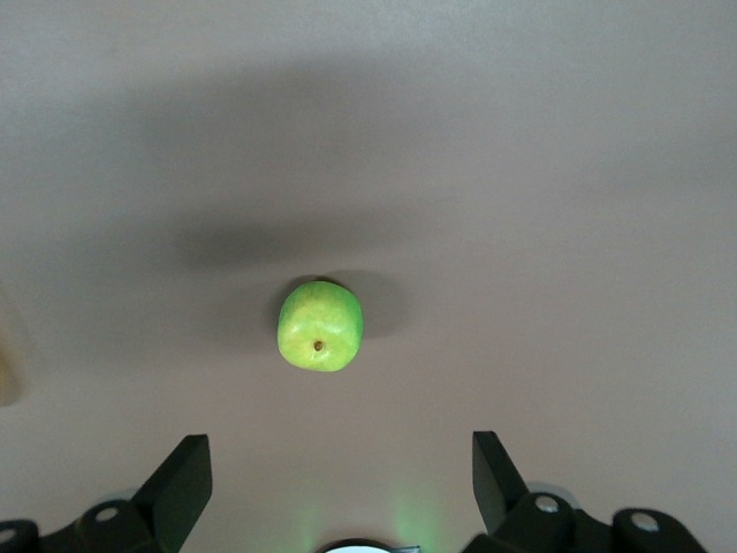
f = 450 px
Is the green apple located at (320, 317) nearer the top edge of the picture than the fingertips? yes
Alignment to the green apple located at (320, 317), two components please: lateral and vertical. 0.030 metres left / 0.001 metres up
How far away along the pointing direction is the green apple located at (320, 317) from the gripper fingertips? 0.218 metres
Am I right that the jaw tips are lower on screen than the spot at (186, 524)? no
